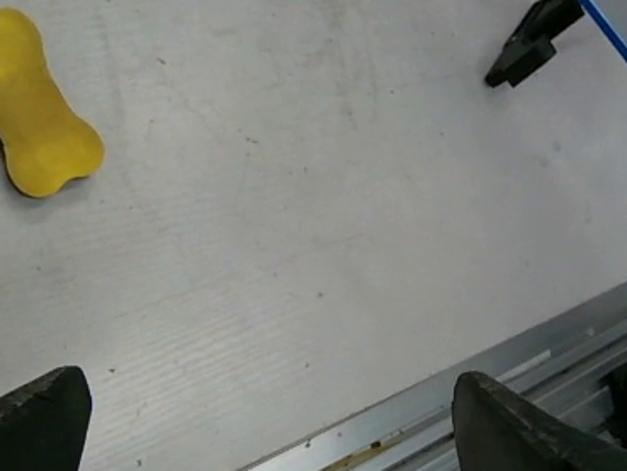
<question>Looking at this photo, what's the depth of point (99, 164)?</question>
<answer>28 centimeters.</answer>
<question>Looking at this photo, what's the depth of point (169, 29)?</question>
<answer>32 centimeters.</answer>
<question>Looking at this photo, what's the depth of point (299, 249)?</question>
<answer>35 centimeters.</answer>
